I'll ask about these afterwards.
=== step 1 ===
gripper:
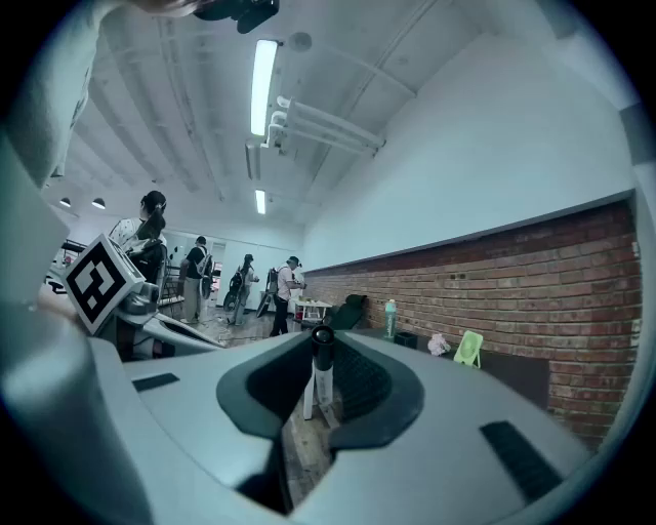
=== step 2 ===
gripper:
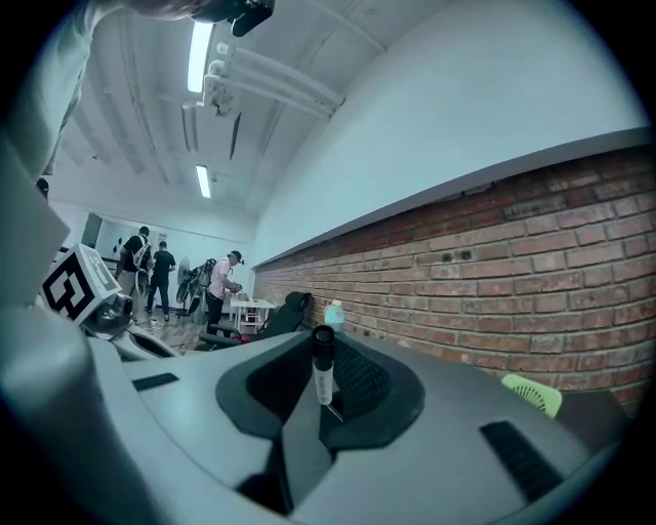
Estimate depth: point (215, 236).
The camera is 381 centimeters from point (215, 236).

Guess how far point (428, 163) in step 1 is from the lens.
Estimated at 101 centimeters.

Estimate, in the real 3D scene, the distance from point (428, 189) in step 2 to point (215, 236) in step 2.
Around 486 centimeters, point to point.

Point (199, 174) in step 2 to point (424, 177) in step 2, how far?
Roughly 367 centimeters.

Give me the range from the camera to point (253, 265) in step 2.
Point (253, 265) in step 2 sits about 373 centimeters away.

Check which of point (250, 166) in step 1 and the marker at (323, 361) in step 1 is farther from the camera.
Farther: point (250, 166) in step 1

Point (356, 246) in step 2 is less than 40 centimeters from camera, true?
no

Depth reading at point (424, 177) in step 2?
Close to 48 centimeters.

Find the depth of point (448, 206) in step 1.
Somewhere near 86 centimeters.

